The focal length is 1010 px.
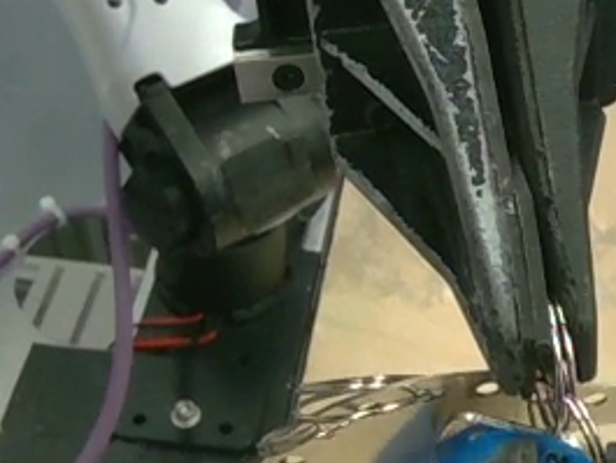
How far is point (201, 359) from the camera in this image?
53.9 cm

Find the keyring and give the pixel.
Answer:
(568, 382)

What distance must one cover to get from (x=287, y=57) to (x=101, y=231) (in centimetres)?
40.7

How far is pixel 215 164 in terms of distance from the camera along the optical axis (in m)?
0.448

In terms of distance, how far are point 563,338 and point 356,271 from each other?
44.3cm

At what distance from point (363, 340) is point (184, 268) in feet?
0.329

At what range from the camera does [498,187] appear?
0.473 ft

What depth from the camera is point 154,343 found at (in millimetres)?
541

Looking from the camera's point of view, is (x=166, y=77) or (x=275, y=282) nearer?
(x=166, y=77)

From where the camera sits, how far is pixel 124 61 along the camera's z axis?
0.456 meters

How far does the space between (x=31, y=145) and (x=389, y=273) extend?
0.720 feet

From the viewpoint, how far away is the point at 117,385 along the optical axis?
469 millimetres

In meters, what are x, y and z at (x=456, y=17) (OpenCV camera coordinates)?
(0.021, -0.031, 0.146)

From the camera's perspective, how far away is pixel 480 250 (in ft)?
0.474

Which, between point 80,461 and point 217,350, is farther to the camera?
point 217,350

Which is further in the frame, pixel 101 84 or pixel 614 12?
pixel 101 84

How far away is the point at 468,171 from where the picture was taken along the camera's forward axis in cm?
14.5

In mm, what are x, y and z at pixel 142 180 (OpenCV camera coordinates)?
(-67, -22, 469)
